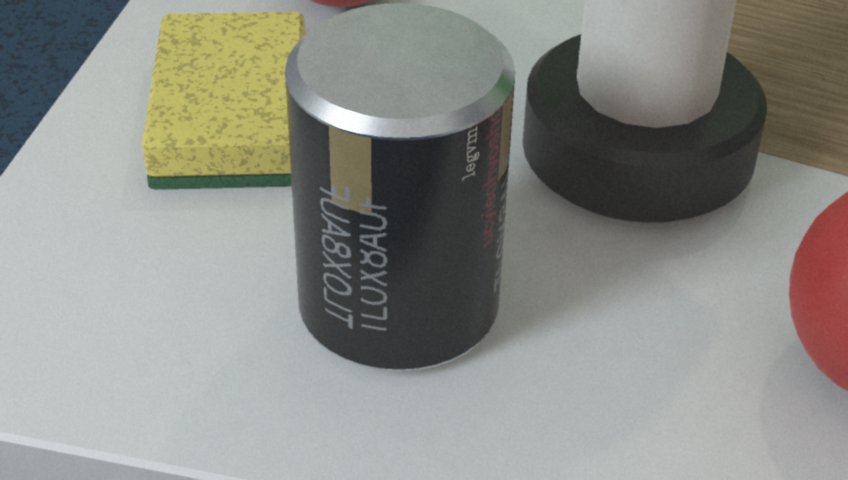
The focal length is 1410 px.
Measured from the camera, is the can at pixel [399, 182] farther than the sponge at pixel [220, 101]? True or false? False.
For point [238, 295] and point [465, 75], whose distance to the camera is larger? point [238, 295]
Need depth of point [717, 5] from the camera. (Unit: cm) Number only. 52
